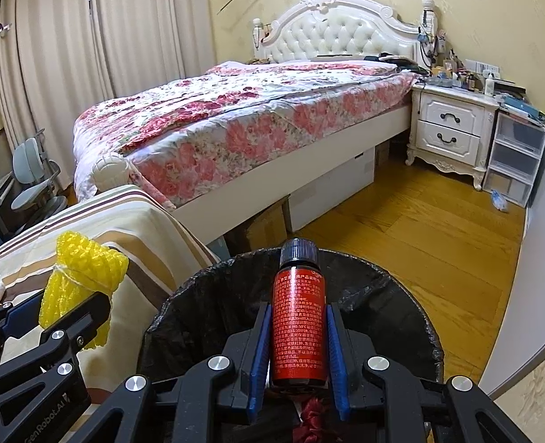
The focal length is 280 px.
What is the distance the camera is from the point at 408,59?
1.43 meters

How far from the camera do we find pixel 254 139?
0.84m

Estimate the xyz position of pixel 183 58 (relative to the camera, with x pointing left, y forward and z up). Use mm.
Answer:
(1047, 2627, 1862)

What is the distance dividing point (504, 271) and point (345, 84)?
1.05 meters

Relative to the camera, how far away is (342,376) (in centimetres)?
7.0

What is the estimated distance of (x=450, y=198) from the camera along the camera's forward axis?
128.6 centimetres

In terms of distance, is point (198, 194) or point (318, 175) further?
point (318, 175)

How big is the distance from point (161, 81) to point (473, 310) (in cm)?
325.5

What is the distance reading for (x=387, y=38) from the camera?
1.58 m

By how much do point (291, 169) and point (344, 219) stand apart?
0.42m

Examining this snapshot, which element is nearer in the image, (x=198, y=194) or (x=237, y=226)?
(x=198, y=194)

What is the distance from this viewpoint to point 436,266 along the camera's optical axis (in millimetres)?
941

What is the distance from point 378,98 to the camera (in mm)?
1189

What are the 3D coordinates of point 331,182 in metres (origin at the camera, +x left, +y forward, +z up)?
(-0.275, 1.261, 0.183)

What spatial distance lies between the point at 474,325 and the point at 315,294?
932mm

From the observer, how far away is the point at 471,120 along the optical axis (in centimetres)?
116.8

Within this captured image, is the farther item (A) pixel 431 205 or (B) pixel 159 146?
(A) pixel 431 205
